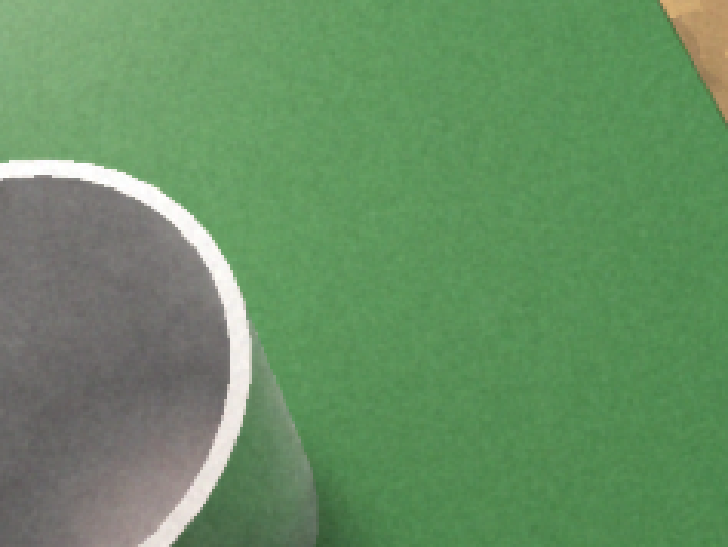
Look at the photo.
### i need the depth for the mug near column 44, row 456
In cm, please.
27 cm.

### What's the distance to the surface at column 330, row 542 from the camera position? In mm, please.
It's roughly 263 mm from the lens.

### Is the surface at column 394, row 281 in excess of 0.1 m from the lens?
Yes

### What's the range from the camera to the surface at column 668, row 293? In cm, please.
Roughly 28 cm from the viewpoint.

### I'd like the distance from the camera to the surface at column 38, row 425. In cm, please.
Somewhere near 27 cm.

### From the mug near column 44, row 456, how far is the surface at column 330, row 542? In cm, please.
My estimate is 7 cm.

